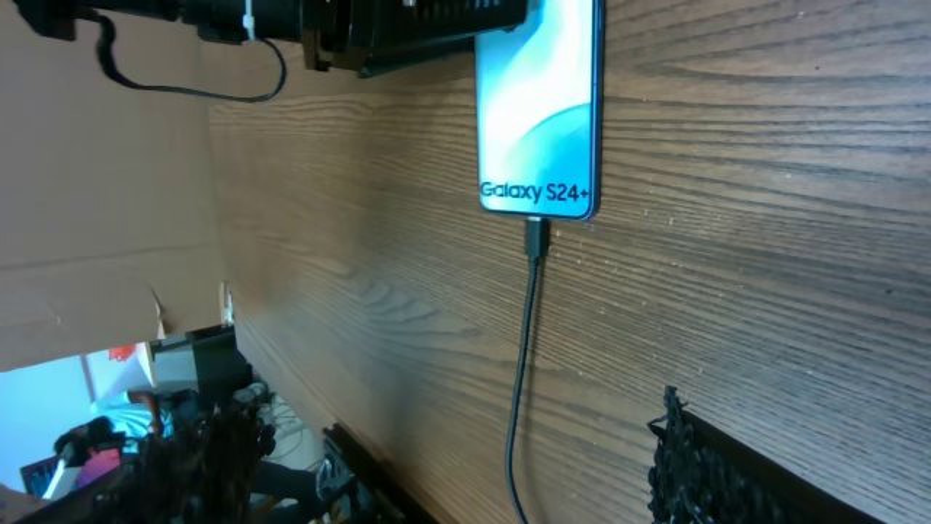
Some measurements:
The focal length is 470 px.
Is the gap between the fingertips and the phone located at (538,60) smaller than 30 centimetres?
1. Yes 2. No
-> 1
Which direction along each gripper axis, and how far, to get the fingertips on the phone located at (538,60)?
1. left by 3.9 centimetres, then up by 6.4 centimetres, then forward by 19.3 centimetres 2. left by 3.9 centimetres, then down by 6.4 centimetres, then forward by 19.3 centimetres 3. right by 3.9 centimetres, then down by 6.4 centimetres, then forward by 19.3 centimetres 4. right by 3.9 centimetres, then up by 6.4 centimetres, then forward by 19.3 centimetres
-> 4
